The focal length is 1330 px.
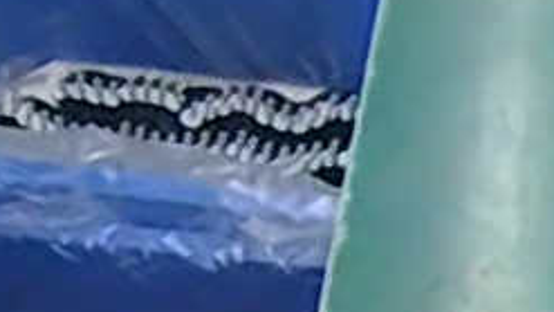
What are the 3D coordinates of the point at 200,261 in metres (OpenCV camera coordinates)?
(-0.048, 0.066, 0.839)

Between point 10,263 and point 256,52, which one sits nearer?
point 10,263

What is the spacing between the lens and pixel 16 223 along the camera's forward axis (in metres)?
0.847

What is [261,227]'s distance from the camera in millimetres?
837

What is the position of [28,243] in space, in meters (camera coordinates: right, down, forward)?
(-0.159, 0.056, 0.853)

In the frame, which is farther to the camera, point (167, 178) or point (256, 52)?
point (256, 52)

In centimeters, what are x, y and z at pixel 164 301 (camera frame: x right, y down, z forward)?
(-7.3, 9.5, 87.0)

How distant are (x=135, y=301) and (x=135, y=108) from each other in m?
0.391

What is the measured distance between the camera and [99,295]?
2.876 ft

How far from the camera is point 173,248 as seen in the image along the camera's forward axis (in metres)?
0.838

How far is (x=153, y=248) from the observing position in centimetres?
83.9

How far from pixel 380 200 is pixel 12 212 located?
0.290 meters

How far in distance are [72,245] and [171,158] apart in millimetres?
83

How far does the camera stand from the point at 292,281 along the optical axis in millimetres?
848

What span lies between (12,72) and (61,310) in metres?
0.424

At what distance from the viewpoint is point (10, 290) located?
2.930ft

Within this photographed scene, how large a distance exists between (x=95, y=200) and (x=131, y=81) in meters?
0.406

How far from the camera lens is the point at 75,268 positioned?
865 mm

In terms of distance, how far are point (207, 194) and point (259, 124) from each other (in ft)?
1.297

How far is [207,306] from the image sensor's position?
87.2cm
